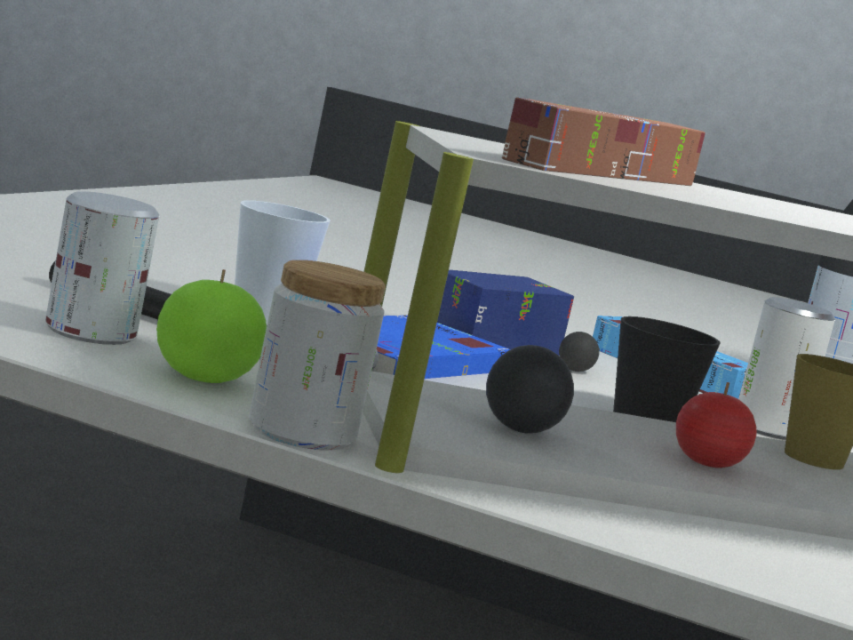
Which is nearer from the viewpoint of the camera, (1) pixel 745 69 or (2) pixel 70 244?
(2) pixel 70 244

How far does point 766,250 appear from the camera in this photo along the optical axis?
2.45 metres

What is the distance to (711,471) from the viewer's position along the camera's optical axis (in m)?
1.17

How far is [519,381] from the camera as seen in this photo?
1.13 metres

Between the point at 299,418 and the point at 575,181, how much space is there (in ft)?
0.81

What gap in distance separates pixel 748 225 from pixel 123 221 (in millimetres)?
479

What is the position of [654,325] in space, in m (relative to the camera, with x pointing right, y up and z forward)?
(0.208, -0.005, 1.398)

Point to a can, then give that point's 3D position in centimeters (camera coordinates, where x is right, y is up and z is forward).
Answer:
(101, 268), at (-25.4, 4.1, 120.1)

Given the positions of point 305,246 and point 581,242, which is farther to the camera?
point 581,242

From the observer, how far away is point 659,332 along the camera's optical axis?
1399 mm

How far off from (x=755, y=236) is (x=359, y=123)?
164.1cm

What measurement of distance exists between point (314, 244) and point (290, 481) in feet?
1.25

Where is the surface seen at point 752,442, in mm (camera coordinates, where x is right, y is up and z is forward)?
(249, -93, 1170)

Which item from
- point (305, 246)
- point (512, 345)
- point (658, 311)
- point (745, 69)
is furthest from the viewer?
point (745, 69)

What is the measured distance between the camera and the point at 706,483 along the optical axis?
1136mm

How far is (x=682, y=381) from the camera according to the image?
1.33 metres

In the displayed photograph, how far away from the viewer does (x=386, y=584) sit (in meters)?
2.65

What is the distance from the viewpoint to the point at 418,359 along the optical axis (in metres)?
1.03
